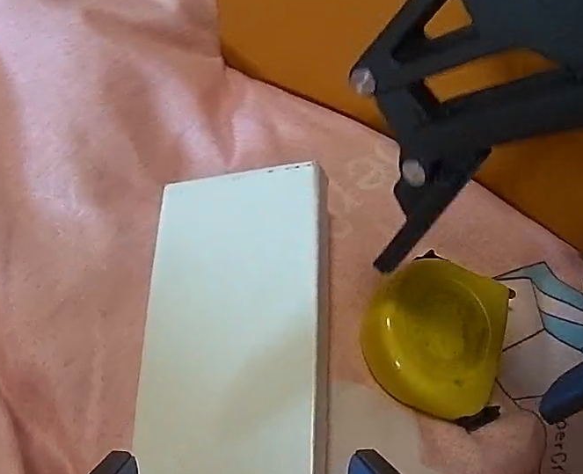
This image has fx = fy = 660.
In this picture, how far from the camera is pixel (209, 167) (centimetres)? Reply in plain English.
The distance between the lens and pixel (209, 167) is 26.3 centimetres.
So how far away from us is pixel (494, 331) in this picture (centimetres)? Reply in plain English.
The z-distance from the camera to pixel (494, 331) is 21.5 centimetres.
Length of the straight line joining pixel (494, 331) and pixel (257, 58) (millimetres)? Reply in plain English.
The distance of pixel (494, 331) from pixel (257, 58) is about 164 millimetres.
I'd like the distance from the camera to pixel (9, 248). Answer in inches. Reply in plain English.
Seen from the camera, pixel (9, 248) lies at a depth of 8.6 inches.
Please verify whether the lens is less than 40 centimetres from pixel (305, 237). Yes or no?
yes
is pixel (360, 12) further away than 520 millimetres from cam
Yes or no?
no
